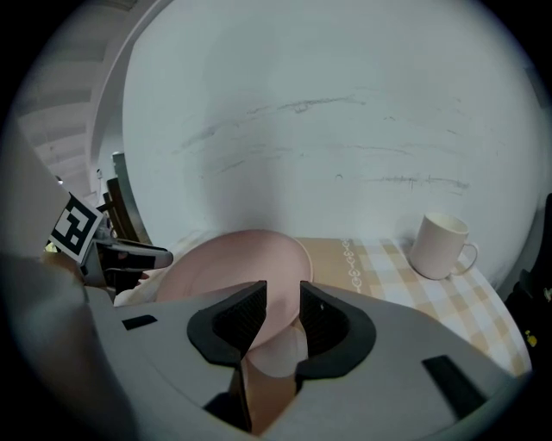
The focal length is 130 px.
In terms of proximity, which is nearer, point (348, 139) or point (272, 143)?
point (348, 139)

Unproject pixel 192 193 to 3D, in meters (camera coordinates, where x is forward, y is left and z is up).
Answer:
(0.362, 0.278, 0.081)

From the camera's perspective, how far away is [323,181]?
0.249 metres

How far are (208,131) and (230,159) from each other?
0.105 meters

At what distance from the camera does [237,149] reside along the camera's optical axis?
10.65 inches

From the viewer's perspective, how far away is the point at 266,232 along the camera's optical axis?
0.931 ft

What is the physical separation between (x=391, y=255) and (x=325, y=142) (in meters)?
0.252

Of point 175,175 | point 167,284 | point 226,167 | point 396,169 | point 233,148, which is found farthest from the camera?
point 175,175

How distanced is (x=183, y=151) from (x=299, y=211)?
1.266 ft

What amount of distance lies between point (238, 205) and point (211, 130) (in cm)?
20.6

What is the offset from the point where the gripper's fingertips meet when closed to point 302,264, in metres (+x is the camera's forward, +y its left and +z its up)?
(0.092, -0.041, -0.020)

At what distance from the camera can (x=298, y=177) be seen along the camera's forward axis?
0.260m

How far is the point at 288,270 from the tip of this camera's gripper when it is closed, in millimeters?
118

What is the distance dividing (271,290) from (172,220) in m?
0.531

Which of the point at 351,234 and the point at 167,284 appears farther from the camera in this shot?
the point at 351,234

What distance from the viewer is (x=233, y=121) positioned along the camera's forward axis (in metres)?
0.246

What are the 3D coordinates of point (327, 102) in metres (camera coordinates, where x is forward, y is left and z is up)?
(0.187, -0.087, 0.217)

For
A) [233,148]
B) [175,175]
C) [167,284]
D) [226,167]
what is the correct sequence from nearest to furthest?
[167,284]
[233,148]
[226,167]
[175,175]

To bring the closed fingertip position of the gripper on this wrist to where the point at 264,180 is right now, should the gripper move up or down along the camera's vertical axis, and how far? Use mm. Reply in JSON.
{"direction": "up", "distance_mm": 140}

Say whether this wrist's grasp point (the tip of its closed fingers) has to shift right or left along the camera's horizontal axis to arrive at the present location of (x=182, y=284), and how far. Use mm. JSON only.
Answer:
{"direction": "left", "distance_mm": 173}

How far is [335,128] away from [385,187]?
151mm

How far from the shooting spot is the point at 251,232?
29.3cm

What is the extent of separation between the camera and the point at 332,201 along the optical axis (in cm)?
26.0

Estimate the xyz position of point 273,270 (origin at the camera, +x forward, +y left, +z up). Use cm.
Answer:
(22.2, 1.2, -9.1)

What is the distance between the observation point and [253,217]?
330 mm

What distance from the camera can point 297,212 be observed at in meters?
0.291

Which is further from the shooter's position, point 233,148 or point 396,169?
point 233,148
